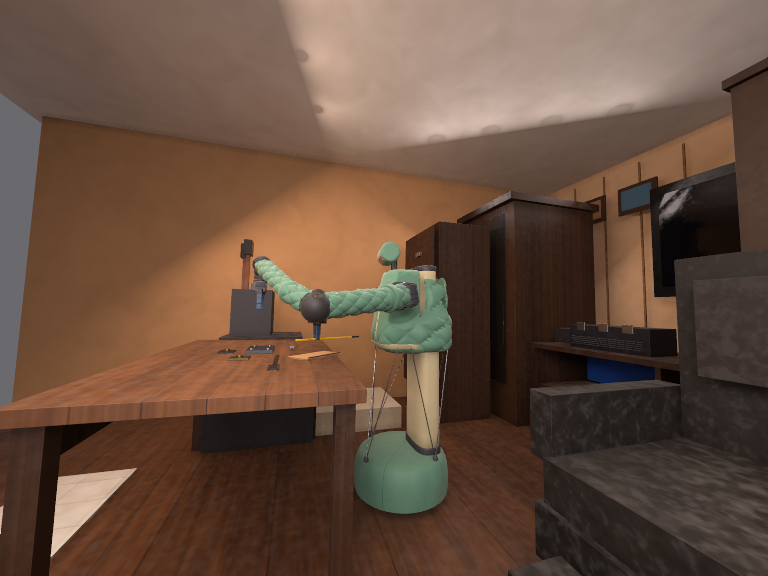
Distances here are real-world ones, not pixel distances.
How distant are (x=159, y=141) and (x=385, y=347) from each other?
3113 millimetres

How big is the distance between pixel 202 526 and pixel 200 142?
3.234 m

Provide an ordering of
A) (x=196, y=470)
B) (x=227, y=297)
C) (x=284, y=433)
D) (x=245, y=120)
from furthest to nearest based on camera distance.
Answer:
(x=227, y=297)
(x=245, y=120)
(x=284, y=433)
(x=196, y=470)

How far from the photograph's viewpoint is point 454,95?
7.625 ft

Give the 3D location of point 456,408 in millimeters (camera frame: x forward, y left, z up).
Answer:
(2740, -664, -1103)

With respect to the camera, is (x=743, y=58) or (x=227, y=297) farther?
(x=227, y=297)

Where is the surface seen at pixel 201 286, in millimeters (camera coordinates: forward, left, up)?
(2962, 1806, 15)

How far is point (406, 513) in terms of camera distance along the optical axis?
1.464m

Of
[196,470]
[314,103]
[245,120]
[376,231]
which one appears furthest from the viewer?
[376,231]

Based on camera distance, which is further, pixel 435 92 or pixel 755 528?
pixel 435 92

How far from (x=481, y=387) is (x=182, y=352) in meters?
2.421

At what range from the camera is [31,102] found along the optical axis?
2506mm

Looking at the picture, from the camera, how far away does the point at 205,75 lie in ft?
7.131

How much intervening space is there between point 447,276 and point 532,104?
5.068 ft

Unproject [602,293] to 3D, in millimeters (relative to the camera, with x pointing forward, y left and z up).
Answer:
(3447, -2517, -63)

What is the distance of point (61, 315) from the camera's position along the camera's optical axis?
263.1 centimetres

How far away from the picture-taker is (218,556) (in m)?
1.212

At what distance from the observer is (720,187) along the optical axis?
7.869ft

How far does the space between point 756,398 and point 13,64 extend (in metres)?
4.505

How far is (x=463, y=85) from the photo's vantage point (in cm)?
221.9

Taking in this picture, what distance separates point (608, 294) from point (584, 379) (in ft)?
3.764

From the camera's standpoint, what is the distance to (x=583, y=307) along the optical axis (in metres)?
2.957

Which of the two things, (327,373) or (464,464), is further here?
(464,464)
